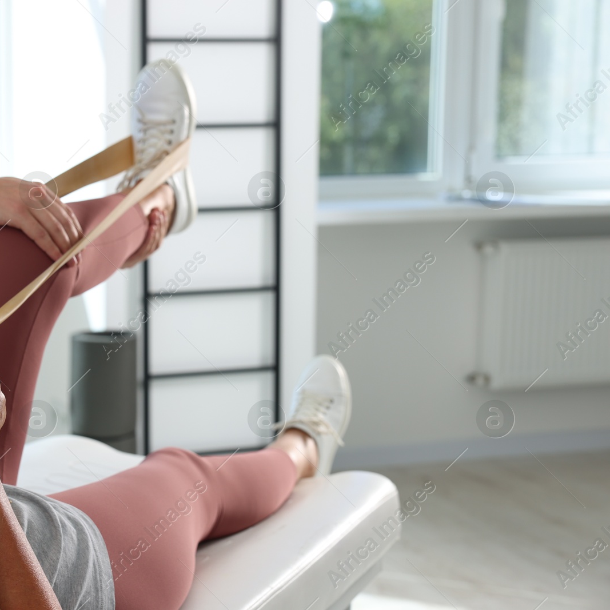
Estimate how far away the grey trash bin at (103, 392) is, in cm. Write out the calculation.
Edges: (113, 330), (113, 447)
Physical span ≈ 32.6 cm
Span in pixels = 447 − 330 = 117 px
Focal length ≈ 2070 px
Depth = focal length × physical span / span in pixels = 2070 × 32.6 / 117 = 576.8 cm
